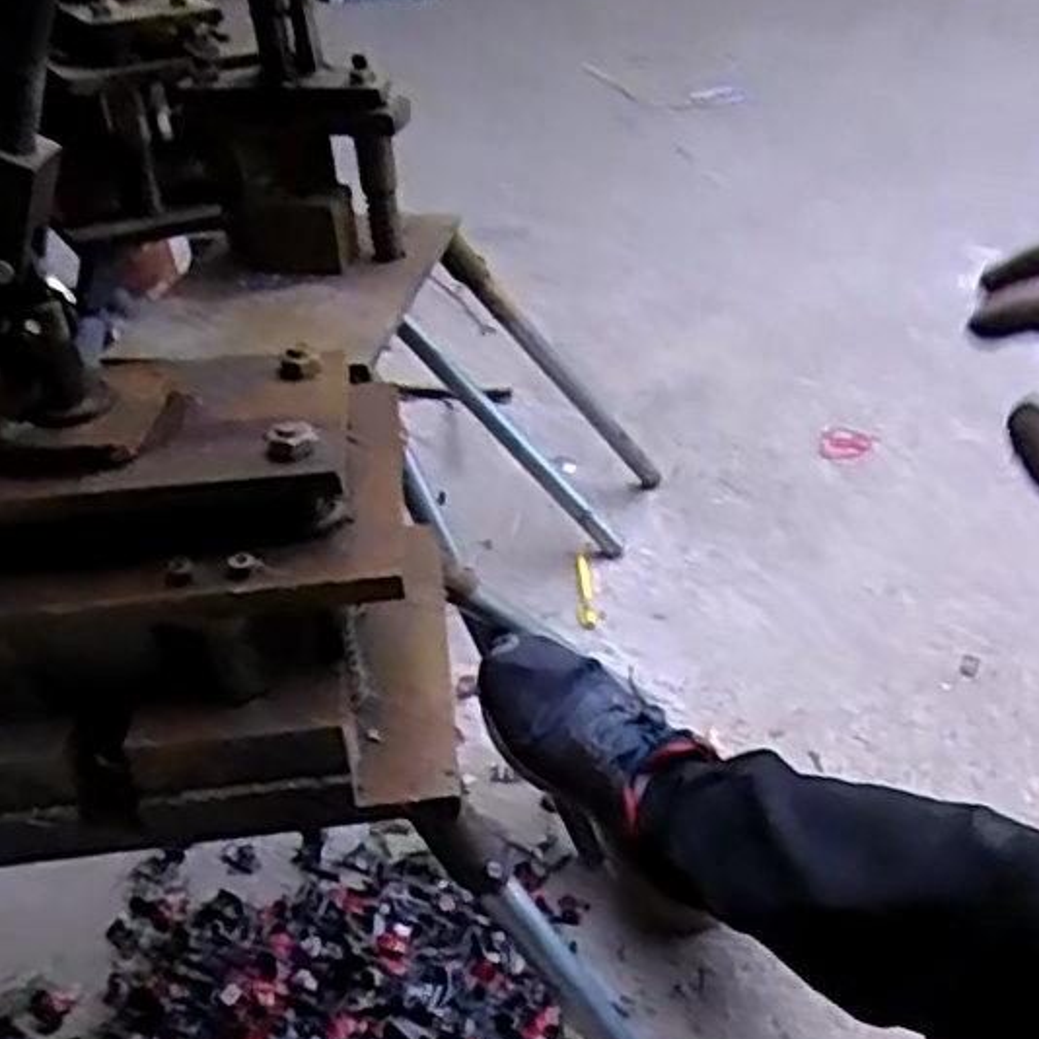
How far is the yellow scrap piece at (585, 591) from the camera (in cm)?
129.9
